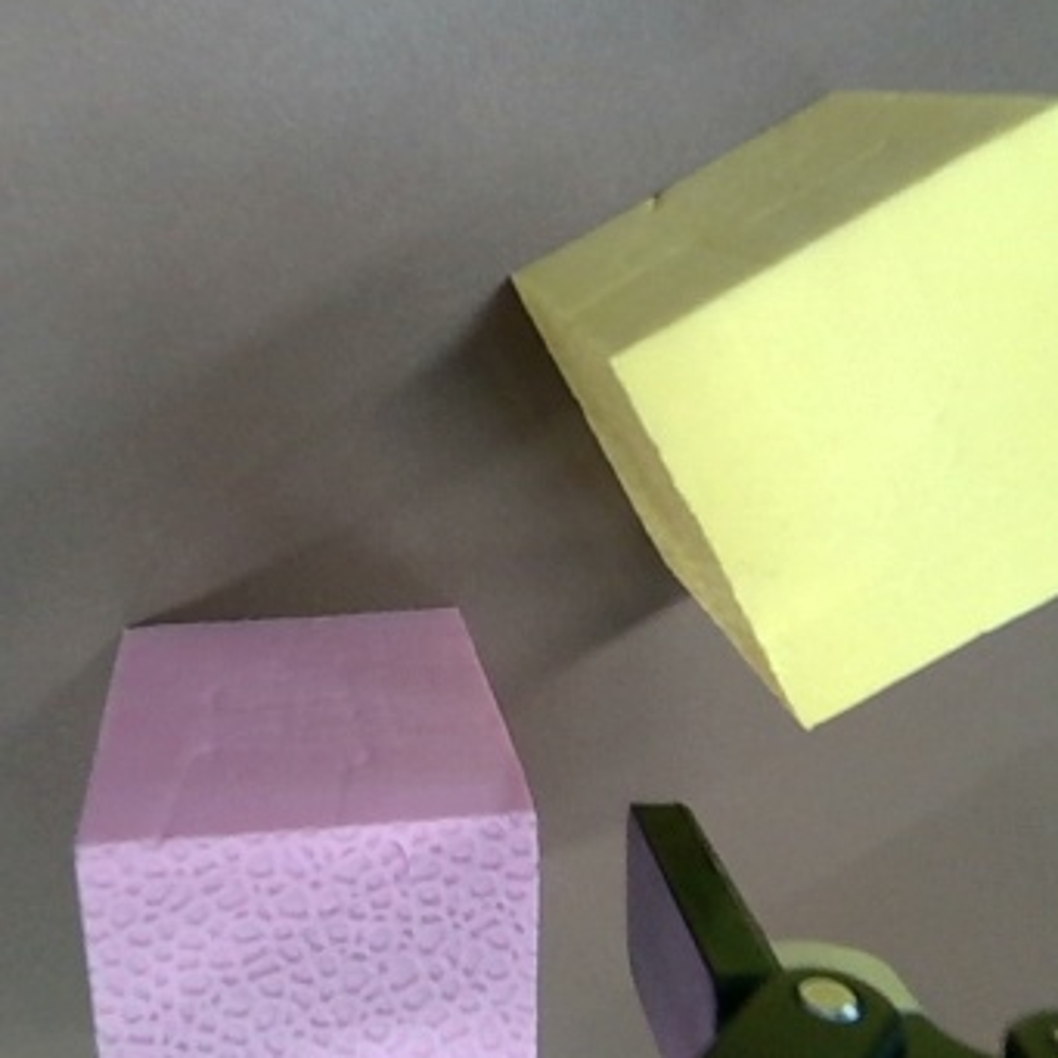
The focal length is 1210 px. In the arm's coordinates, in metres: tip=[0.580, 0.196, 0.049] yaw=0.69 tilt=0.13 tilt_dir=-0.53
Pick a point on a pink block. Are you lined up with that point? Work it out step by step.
Pink block: pixel (314, 870)
Where the gripper would land: (276, 829)
Gap right in the image ≈ 0.005 m
Gap up in the image ≈ 0.001 m
Image right, in the arm's axes = (cos(yaw), sin(yaw)) = (cos(0.69), sin(0.69)) = (0.771, 0.637)
Image up, in the arm's axes = (-sin(yaw), cos(yaw)) = (-0.637, 0.771)
Move = gap right × image right + gap up × image up = 0.005 × (0.771, 0.637) + 0.001 × (-0.637, 0.771) = (0.003, 0.004) m
Target = tip + move = (0.580, 0.196) + (0.003, 0.004) = (0.583, 0.200) m
Length of the move = √(0.003² + 0.004²) = 0.005 m
Lined up (within 0.02 m)? 0.005 < 0.02, so yes
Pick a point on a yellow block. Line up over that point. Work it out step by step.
Yellow block: pixel (895, 389)
Where the gripper would land: (276, 829)
Gap right in the image ≈ 0.077 m
Gap up in the image ≈ 0.061 m
Image right, in the arm's axes = (cos(yaw), sin(yaw)) = (cos(0.69), sin(0.69)) = (0.771, 0.637)
Image up, in the arm's axes = (-sin(yaw), cos(yaw)) = (-0.637, 0.771)
Move = gap right × image right + gap up × image up = 0.077 × (0.771, 0.637) + 0.061 × (-0.637, 0.771) = (0.021, 0.096) m
Target = tip + move = (0.580, 0.196) + (0.021, 0.096) = (0.601, 0.292) m
Length of the move = √(0.021² + 0.096²) = 0.098 m
Lined up before moving (within 0.02 m)? 0.098 ≥ 0.02, so no
